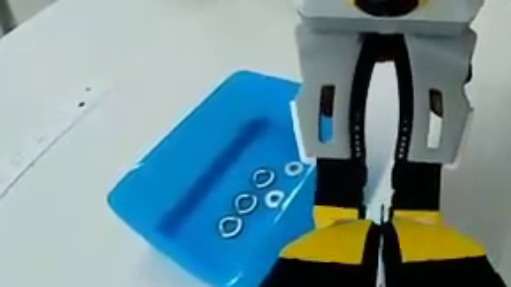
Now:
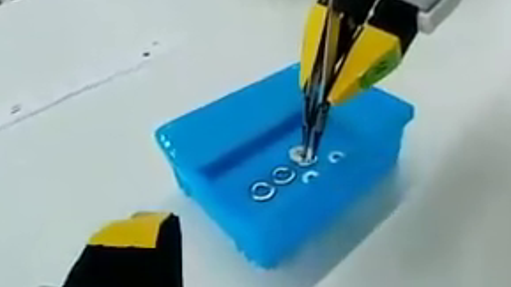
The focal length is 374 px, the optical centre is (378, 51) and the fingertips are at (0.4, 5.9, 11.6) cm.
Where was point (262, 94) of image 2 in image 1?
[206, 119]
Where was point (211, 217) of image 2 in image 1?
[185, 268]
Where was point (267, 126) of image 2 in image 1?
[218, 153]
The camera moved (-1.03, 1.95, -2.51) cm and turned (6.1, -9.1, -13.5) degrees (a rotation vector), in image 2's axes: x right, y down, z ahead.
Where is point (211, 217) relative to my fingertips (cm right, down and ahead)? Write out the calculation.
Same point in image 1: (185, 268)
Lens distortion: too large to triangulate
Depth ≈ 21.8 cm
Right of the camera ≈ -11.4 cm
Down from the camera ≈ 11.3 cm
From the fingertips = (right, down, depth) − fingertips = (-11.4, 11.3, 21.8) − (0.4, 5.9, 11.6) = (-11.8, 5.4, 10.2) cm
Between the fingers? no
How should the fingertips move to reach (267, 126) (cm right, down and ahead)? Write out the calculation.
Same point in image 1: (218, 153)
Lens distortion: large, but it mostly cancels out here
With the camera's turn undone = (218, 153) rotated by (-6.1, 9.1, 13.5) degrees = (257, 157)
Disparity in y = 157 − 126 = 31 px
Pixels from centre = 157 − 51 = 106 px
Depth = (focal length × move down − pixels from centre × move ahead) / disparity = (374 × 1.95 − 106 × (-2.51)) / 31 = (729.3 − (-266.06)) / 31 = 995.36 / 31 = 32.1 cm
Right of the camera ≈ -10.0 cm
Down from the camera ≈ 6.8 cm
From the fingertips = (right, down, depth) − fingertips = (-10.0, 6.8, 32.1) − (0.4, 5.9, 11.6) = (-10.4, 0.9, 20.5) cm
Between the fingers? no
